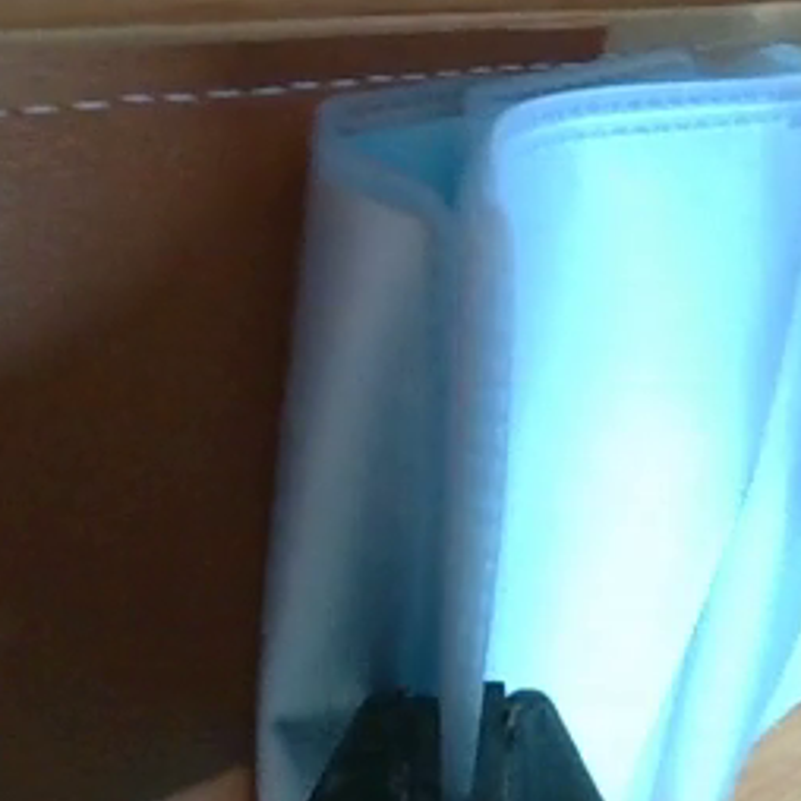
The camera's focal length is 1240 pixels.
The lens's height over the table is 2.6 inches.
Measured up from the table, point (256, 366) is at 0.0 inches.
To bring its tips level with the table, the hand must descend 0.7 inches.
